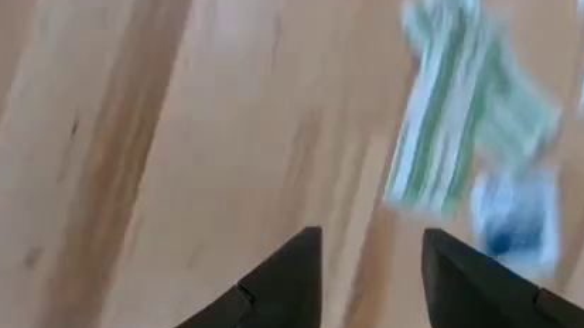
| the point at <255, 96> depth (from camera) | 17cm |
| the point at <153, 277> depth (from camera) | 16cm |
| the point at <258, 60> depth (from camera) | 17cm |
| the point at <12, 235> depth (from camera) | 15cm |
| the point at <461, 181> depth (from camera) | 20cm |
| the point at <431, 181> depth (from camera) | 19cm |
